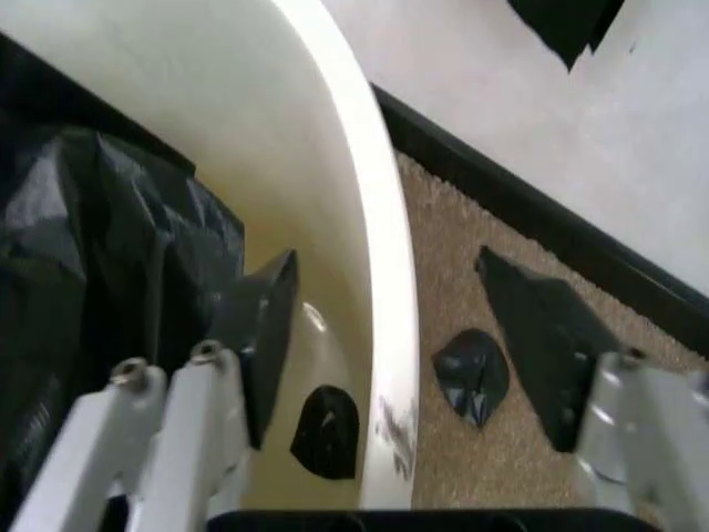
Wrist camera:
1. Looking at this photo, is point 203,57 farther from the camera than point 370,26?
No.
2. Would you say point 149,111 or point 535,92 is farther from the camera?
point 535,92
3. Let me know whether point 72,63 is farther from the camera than 10 cm.
Yes.
4. Range to point 559,228? Use cm. Just the number.
31.9
